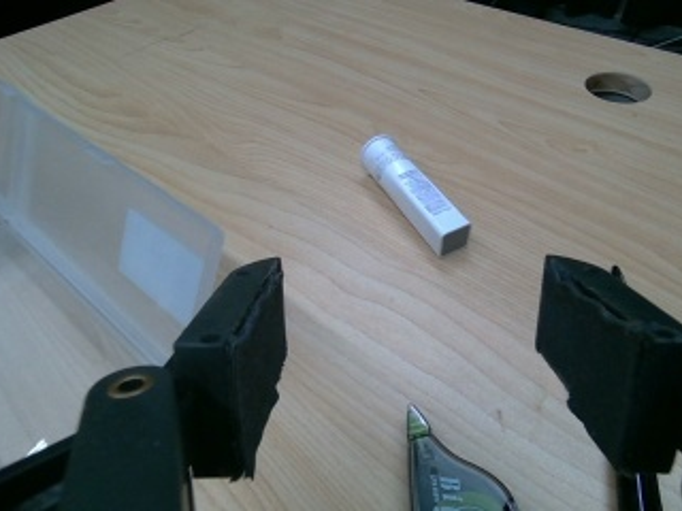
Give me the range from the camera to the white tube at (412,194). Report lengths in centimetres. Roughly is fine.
Roughly 26 cm.
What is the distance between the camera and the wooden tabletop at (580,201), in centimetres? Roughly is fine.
Roughly 27 cm.
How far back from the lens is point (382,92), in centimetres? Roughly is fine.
Roughly 37 cm.
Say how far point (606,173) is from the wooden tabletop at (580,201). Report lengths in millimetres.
Roughly 35 mm.
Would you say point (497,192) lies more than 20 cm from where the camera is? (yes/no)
Yes.
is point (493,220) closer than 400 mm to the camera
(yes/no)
Yes.
